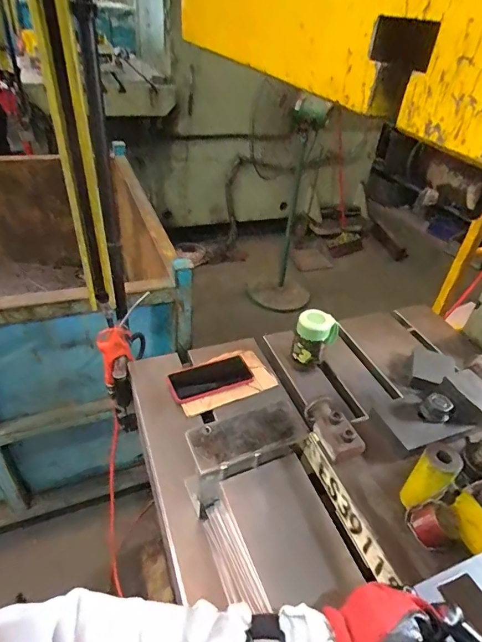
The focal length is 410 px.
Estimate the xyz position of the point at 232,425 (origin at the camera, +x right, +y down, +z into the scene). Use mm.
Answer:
(-12, 152, 596)

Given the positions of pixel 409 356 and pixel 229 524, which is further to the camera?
pixel 409 356

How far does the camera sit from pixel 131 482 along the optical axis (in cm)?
154.9

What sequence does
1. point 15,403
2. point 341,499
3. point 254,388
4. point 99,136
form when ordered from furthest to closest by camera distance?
point 15,403 → point 254,388 → point 99,136 → point 341,499

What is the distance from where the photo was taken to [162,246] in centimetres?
133.7

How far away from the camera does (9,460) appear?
4.165 feet

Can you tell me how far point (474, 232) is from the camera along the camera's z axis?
3.655 ft

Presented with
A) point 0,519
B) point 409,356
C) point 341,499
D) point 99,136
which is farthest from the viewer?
point 0,519

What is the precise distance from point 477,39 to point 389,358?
84.7 centimetres

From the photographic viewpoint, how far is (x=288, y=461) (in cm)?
58.5

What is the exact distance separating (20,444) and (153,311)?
0.593 m

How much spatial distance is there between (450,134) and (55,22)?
0.572 meters

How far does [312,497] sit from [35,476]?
1162 millimetres

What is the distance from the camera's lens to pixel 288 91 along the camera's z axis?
2.339 m

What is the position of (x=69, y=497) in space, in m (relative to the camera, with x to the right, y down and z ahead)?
(-0.631, 0.651, 1.507)

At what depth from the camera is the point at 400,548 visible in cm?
48.2

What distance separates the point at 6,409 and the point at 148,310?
49.8cm

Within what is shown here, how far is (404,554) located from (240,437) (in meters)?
0.246

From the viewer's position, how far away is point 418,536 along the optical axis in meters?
0.485

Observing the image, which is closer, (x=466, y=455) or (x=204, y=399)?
(x=466, y=455)

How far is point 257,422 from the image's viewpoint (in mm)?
603

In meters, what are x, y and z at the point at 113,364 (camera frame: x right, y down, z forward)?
(-0.268, 0.093, 0.864)

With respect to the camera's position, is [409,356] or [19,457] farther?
[19,457]
